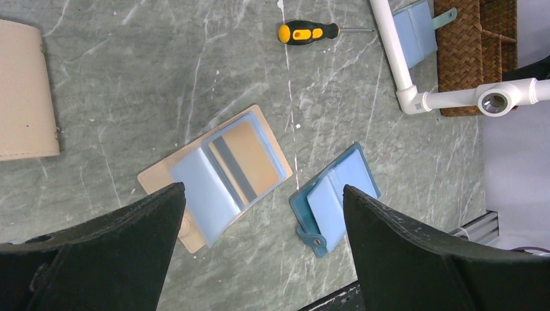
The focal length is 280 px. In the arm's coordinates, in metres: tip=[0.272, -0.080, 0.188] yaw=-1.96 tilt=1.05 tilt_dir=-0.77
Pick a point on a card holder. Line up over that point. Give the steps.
Card holder: pixel (318, 201)
Spot straight below the gripper: (178, 179)
Gap right in the image ≈ 0.181 m
Gap up in the image ≈ -0.030 m
Image right, in the arm's axes = (cos(yaw), sin(yaw)) = (cos(-1.96), sin(-1.96)) = (-0.379, -0.925)
Image up, in the arm's axes = (-sin(yaw), cos(yaw)) = (0.925, -0.379)
Move = gap right × image right + gap up × image up = 0.181 × (-0.379, -0.925) + (-0.030) × (0.925, -0.379) = (-0.096, -0.156) m
Target = tip + move = (0.272, -0.080) + (-0.096, -0.156) = (0.176, -0.236) m
Length of the move = √((-0.096)² + (-0.156)²) = 0.183 m
Lined up to begin with (within 0.02 m)? 0.183 ≥ 0.02, so no
